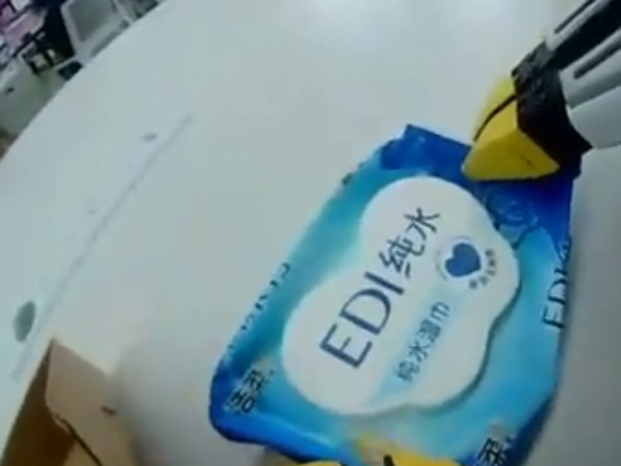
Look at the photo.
> How far is the pack at (400, 306) away from the spot at (85, 247), in cm? Reply in plain English.
The straight-line distance between the pack at (400, 306) and the spot at (85, 247) is 28.4 cm.
> How far is the spot at (548, 146) away from the spot at (93, 61), in cm? Reply in plain English.
The straight-line distance between the spot at (548, 146) and the spot at (93, 61) is 91.4 cm.
> How far is the spot at (70, 419) away from the spot at (537, 444), in cm? Reply in plain English.
The straight-line distance between the spot at (70, 419) and the spot at (537, 444) is 17.2 cm.
> How far is the spot at (465, 129) away from the spot at (282, 238), in cm? Reply in plain English.
The straight-line distance between the spot at (465, 129) and the spot at (282, 238) is 13.6 cm.
